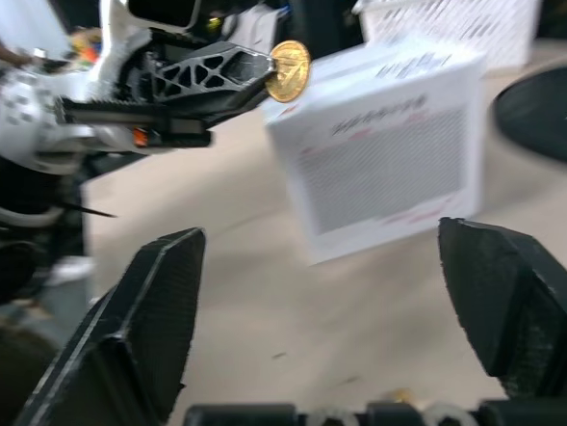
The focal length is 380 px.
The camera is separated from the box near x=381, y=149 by 313 millimeters.
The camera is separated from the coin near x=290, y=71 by 161 millimeters.
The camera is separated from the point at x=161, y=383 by 71 millimeters.
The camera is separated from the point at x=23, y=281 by 340 millimeters.
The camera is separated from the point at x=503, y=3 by 508 millimeters.
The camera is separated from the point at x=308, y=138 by 305 millimeters.
